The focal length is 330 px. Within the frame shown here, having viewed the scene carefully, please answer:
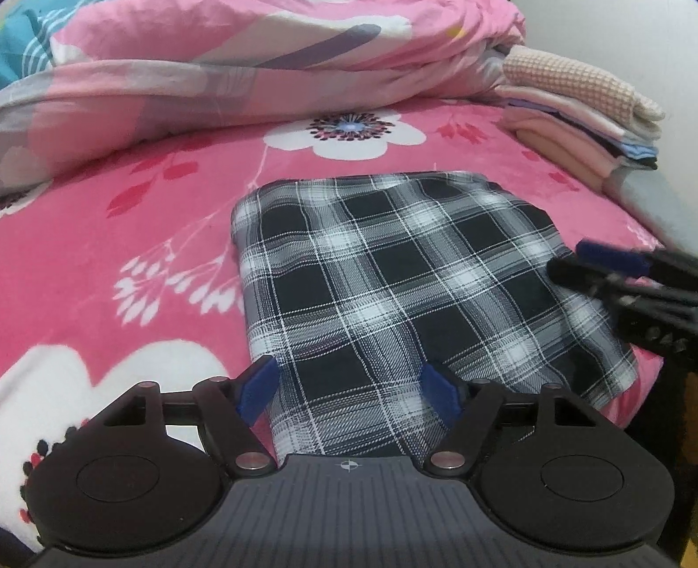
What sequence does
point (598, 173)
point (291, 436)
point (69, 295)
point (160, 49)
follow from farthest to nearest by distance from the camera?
point (598, 173) → point (160, 49) → point (69, 295) → point (291, 436)

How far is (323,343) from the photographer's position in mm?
162

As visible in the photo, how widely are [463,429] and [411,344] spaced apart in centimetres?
8.9

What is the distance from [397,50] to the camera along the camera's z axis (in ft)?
1.458

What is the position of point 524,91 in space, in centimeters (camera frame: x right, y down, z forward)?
(33.3, -36.6, 48.3)

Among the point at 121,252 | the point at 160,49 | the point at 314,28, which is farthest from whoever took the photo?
the point at 314,28

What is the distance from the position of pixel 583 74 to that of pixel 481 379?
0.551 metres

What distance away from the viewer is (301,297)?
0.182 meters

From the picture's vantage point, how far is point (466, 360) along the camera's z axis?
15.4cm

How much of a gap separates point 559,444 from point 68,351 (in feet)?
0.854

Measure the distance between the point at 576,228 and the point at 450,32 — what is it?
0.474 m

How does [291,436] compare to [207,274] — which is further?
[207,274]

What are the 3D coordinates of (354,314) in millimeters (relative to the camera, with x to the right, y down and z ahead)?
(3, 16, 177)

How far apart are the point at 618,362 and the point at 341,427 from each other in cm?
17.7

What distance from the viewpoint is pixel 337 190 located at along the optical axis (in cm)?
24.7

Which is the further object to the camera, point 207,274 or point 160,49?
point 160,49

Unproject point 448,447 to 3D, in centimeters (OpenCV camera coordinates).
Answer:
(2.3, 3.7, 6.5)

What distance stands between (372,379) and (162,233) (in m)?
0.224

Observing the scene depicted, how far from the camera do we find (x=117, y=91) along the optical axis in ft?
0.966

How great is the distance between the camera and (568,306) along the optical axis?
0.585ft

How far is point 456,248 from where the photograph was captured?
21.0cm

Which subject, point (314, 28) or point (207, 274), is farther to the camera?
point (314, 28)

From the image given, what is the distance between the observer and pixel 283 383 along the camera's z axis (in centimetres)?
14.6
